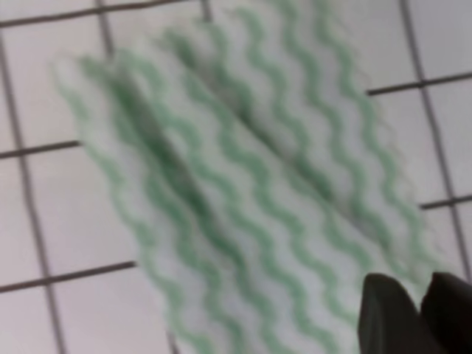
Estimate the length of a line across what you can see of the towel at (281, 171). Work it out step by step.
Actual size ≈ 12.0 cm
Endpoints: (137, 240), (385, 122)
Size in pixels = √((385 − 137)² + (240 − 122)²) = 275 px
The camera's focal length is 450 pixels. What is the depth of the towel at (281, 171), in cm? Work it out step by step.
Distance = focal length × actual size / size in pixels = 450 × 12.0 / 275 = 19.6 cm
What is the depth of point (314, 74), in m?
0.200
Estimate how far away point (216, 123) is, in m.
0.192
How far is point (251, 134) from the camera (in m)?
0.194
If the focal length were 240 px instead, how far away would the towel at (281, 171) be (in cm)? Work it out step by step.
Distance = focal length × actual size / size in pixels = 240 × 12.0 / 275 = 10.5 cm
